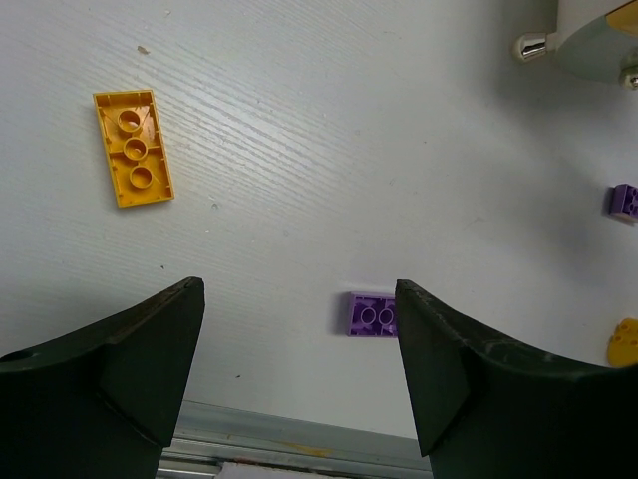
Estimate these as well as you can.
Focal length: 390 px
<question>Moving from the purple lego at (371, 309) to the orange lego at (127, 114), does the horizontal pixel coordinate increase?</question>
<answer>no</answer>
<question>Is it true that the orange lego at (127, 114) is anywhere but the right half of the image?</question>
<answer>yes</answer>
